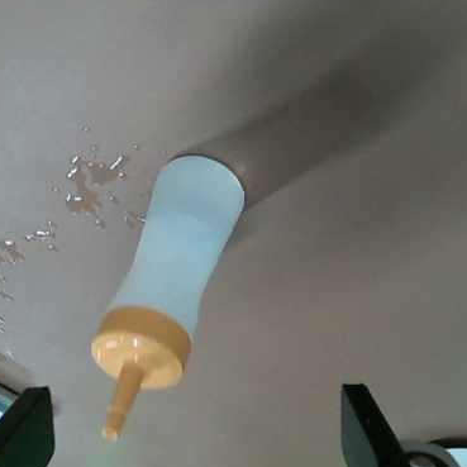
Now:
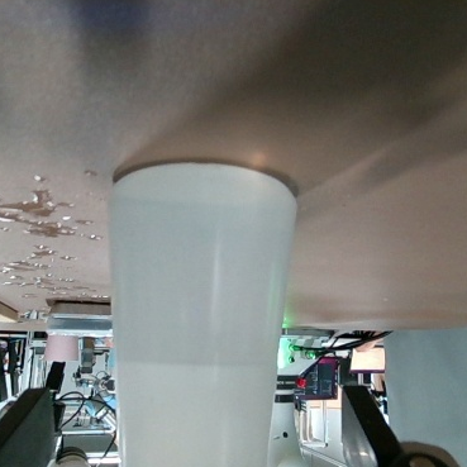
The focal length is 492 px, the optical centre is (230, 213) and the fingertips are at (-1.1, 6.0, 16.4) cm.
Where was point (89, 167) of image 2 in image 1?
[168, 146]
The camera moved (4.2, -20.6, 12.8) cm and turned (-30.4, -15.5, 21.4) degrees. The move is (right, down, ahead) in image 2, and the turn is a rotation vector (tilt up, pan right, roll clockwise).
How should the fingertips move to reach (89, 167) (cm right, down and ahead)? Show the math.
Match in image 1: (168, 146)
Lens distortion: small
Corrected for the turn = (168, 146) rotated by (30.4, 15.5, -21.4) degrees = (221, -156)
Shift in y = -156 - 167 = -323 px
Pixels from centre = -156 - 213 = -369 px
Depth = (focal length · move down - pixels from centre · move ahead) / shift = (492 · (-20.6) - (-369) · 12.8) / (-323) = (-10135.2 - (-4723.2)) / (-323) = -5412 / (-323) = 16.8 cm
Right of the camera = (x - centre x) · depth / focal length = (89 - 230) · 16.8 / 492 = -4.8 cm
Down from the camera = (y - centre y) · depth / focal length = (167 - 213) · 16.8 / 492 = -1.6 cm
From the fingertips = (right, down, depth) - fingertips = (-4.8, -1.6, 16.8) - (-1.1, 6.0, 16.4) = (-3.7, -7.6, 0.4) cm
Between the fingers? no
